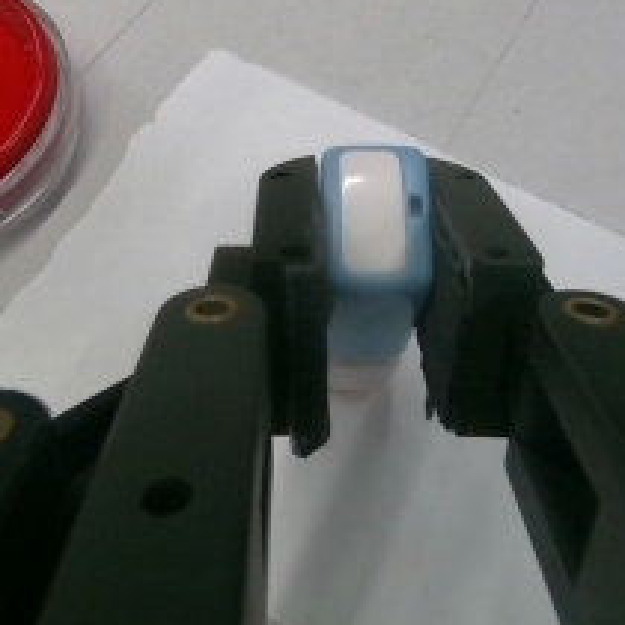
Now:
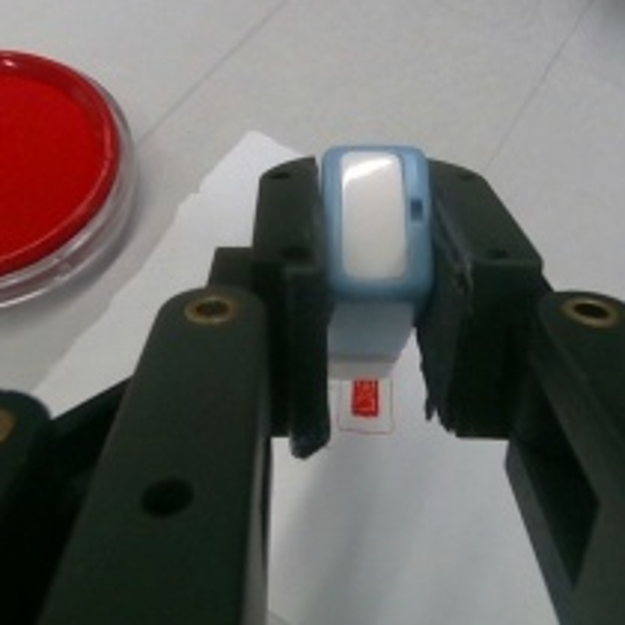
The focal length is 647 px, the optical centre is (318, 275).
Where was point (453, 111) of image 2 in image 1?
[450, 13]
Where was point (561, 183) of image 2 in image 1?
[579, 88]
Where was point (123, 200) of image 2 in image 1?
[64, 134]
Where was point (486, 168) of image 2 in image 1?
[490, 75]
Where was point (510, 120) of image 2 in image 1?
[517, 20]
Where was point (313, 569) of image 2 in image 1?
[293, 550]
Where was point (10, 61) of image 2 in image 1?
out of view
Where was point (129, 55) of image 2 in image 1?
out of view
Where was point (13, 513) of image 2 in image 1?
on the gripper
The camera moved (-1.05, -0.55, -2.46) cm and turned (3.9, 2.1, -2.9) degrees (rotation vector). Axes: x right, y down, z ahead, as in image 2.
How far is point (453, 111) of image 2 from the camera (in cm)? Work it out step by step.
Same point in image 1: (450, 13)
Lens distortion: small
With the camera's turn undone = (450, 13) rotated by (-3.9, -2.1, 2.9) degrees = (434, 71)
Disparity in y = 71 − 111 = -40 px
Pixels from centre = 71 − 275 = -204 px
Depth = (focal length × move down − pixels from centre × move ahead) ÷ disparity = (647 × (-0.55) − (-204) × (-2.46)) ÷ (-40) = (-355.85 − 501.84) ÷ (-40) = -857.69 ÷ (-40) = 21.4 cm
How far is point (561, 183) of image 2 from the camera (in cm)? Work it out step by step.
Same point in image 1: (579, 88)
Lens distortion: small
With the camera's turn undone = (579, 88) rotated by (-3.9, -2.1, 2.9) degrees = (556, 149)
Disparity in y = 149 − 183 = -34 px
Pixels from centre = 149 − 275 = -126 px
Depth = (focal length × move down − pixels from centre × move ahead) ÷ disparity = (647 × (-0.55) − (-126) × (-2.46)) ÷ (-34) = (-355.85 − 309.96) ÷ (-34) = -665.81 ÷ (-34) = 19.6 cm
